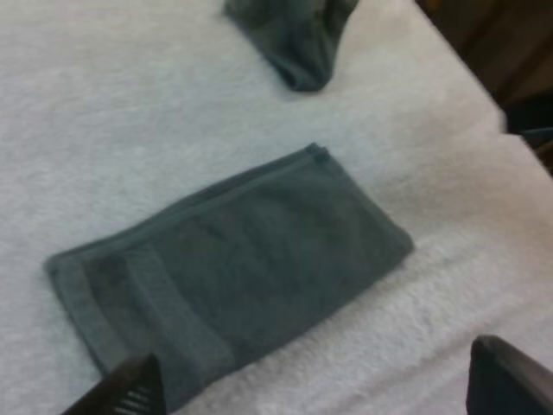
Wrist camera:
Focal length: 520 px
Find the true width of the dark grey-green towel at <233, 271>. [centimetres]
12.8 cm

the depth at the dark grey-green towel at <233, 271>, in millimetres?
369 mm

